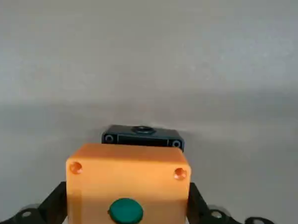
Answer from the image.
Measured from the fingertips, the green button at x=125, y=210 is 3.9 cm away.
